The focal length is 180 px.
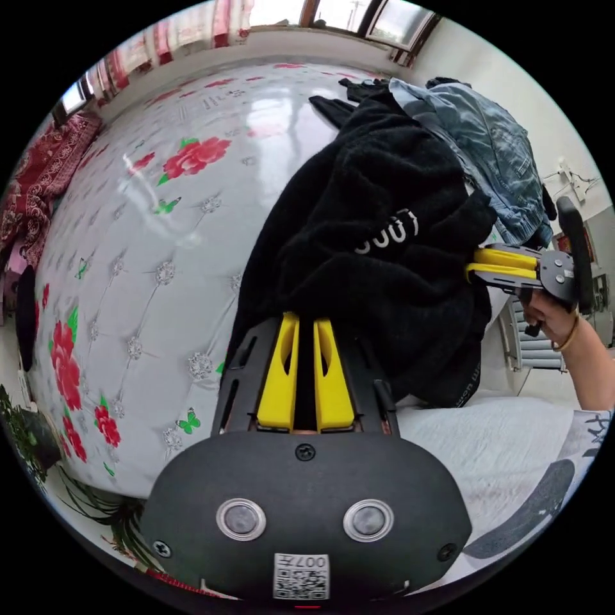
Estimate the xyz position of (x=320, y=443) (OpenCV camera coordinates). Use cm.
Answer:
(0.4, 4.1, 4.7)

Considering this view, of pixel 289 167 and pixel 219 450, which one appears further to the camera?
pixel 289 167

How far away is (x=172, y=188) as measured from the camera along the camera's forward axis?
0.194 meters

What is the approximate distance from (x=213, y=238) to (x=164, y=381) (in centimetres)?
18.1

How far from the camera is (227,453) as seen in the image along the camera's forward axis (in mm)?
42

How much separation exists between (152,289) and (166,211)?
122 millimetres

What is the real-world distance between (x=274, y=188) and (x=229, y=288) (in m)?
0.153

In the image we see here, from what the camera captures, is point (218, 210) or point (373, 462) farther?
point (218, 210)

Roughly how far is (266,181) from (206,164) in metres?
0.122

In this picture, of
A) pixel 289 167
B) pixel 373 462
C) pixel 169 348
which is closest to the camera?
pixel 373 462

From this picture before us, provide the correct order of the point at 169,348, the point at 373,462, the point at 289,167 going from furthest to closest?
1. the point at 289,167
2. the point at 169,348
3. the point at 373,462

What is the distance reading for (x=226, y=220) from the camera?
7.75 inches

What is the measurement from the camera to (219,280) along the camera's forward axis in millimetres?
185

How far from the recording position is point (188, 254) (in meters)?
0.185

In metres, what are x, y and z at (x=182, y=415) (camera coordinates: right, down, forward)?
(-0.145, 0.119, 0.155)

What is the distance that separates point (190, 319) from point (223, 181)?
0.661ft

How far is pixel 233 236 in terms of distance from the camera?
195mm

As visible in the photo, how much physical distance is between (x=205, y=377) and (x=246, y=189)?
244 millimetres

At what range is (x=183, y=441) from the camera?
14.6 cm

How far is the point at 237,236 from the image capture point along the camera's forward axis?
0.195m

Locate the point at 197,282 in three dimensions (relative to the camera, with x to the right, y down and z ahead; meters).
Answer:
(-0.128, -0.034, 0.181)

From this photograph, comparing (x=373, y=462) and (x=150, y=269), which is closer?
(x=373, y=462)

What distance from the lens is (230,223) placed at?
197 millimetres
